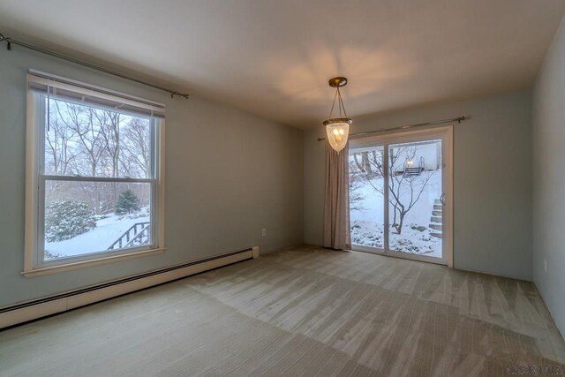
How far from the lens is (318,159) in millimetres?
5039

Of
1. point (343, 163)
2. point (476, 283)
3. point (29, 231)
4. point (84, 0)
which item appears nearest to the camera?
point (84, 0)

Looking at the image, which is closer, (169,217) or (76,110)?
(76,110)

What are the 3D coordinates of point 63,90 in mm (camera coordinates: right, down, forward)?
(-1985, -887, 2252)

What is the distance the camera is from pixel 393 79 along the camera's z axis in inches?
111

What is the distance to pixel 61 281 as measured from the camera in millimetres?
2277

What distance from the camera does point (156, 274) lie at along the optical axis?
114 inches

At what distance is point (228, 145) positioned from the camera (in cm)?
376

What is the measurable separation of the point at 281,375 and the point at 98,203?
2.33 meters

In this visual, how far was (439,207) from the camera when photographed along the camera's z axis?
375 cm

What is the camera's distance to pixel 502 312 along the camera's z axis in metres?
2.27

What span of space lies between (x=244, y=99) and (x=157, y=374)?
121 inches

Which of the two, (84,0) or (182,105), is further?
(182,105)

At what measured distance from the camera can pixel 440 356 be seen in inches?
66.6

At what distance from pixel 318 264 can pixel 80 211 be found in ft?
9.76

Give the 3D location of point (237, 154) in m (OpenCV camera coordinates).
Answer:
(-0.71, -0.53, 3.90)

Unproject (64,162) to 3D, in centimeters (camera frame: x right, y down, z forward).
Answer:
(-203, -25, 232)

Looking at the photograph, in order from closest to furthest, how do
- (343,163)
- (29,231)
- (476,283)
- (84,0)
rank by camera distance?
(84,0) → (29,231) → (476,283) → (343,163)

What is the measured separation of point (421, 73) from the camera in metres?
2.70

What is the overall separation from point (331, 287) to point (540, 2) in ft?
9.60

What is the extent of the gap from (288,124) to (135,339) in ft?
13.1

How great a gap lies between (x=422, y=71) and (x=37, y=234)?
3.99m

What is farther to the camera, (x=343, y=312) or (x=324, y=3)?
(x=343, y=312)
